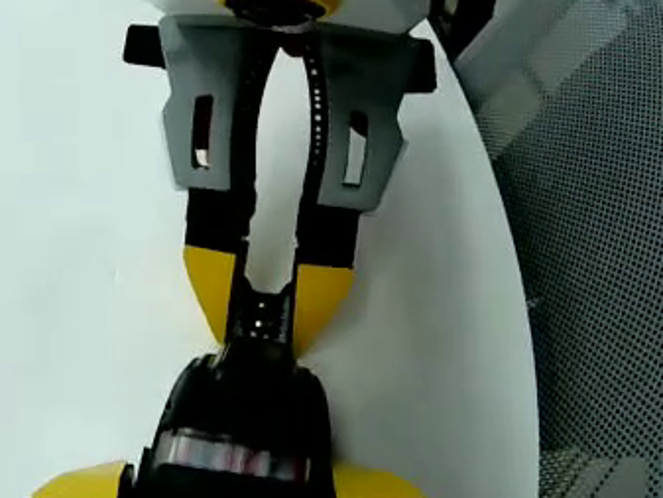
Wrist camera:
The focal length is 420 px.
Looking through the camera, the surface at [142, 355] is about 16.9 centimeters away.
The surface at [425, 453] and the surface at [89, 186] are 23.0 centimeters apart.
The direct distance between the surface at [270, 209] and the surface at [223, 109] works out to 8.6 centimeters.
From the viewpoint of this photo, the surface at [270, 209] is 22.4 centimeters away.
The surface at [425, 453] has a depth from the camera of 17.0 centimeters.
The range from the camera to the surface at [276, 219] is 22.1 centimeters.
The z-distance from the camera to the surface at [223, 109] is 14.3 centimeters.
In camera coordinates, the surface at [89, 186] has a depth of 21.2 centimeters.
